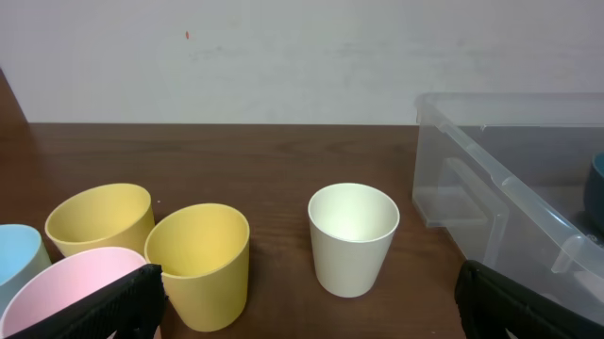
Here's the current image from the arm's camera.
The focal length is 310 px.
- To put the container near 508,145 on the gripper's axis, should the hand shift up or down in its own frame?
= down
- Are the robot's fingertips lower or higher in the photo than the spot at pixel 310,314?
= higher
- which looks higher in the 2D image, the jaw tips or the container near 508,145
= the container near 508,145
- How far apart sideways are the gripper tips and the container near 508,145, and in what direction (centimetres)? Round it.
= 25 right
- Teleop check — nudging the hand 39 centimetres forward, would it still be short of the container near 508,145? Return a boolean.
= false
